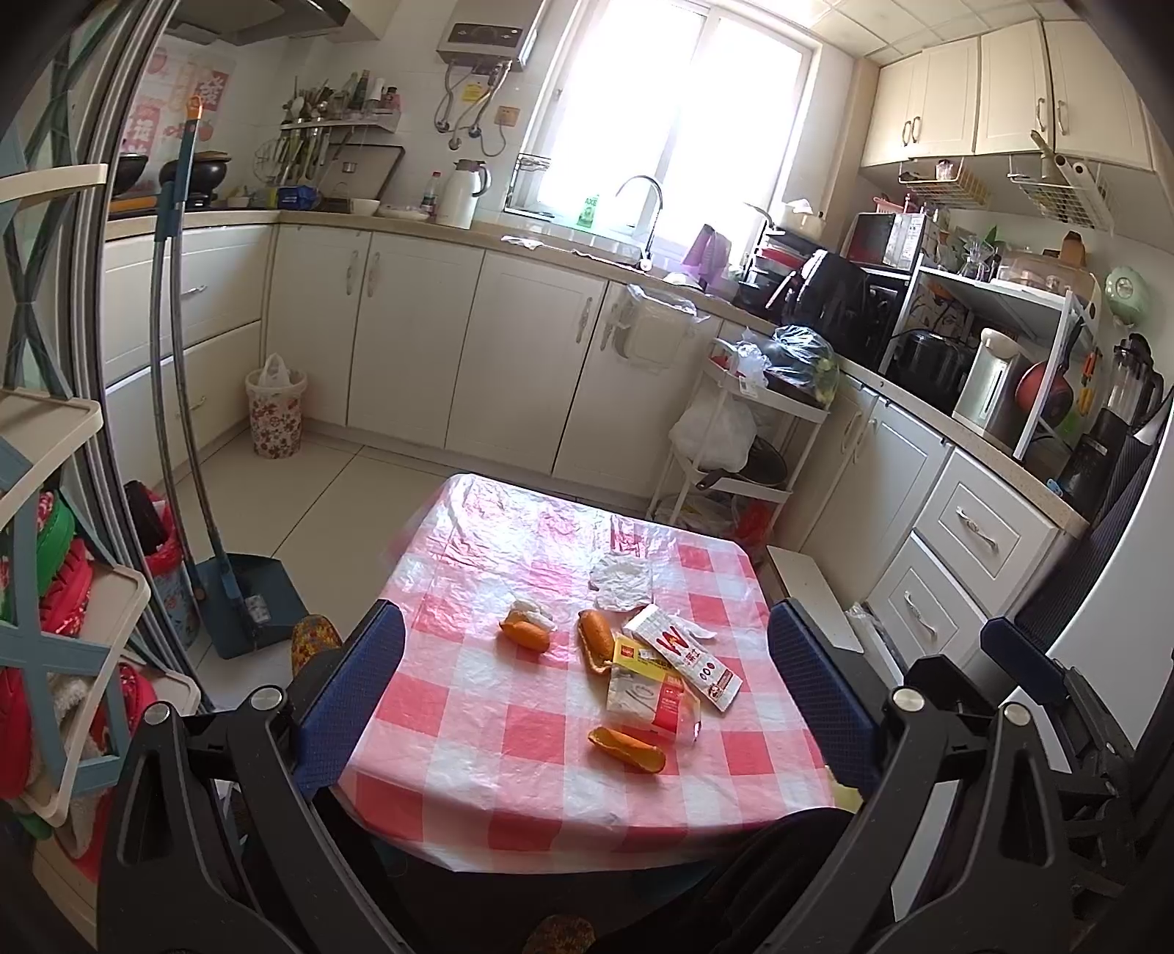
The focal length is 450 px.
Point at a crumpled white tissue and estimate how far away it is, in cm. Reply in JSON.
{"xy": [622, 579], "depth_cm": 57.7}
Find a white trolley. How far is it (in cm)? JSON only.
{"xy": [761, 489], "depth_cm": 125.4}
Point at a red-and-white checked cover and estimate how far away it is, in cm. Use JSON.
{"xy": [513, 748], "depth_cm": 33.0}
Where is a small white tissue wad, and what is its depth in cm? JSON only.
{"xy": [531, 613], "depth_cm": 46.5}
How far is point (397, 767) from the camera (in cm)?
27.4
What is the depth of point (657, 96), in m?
1.392
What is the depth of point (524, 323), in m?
1.267
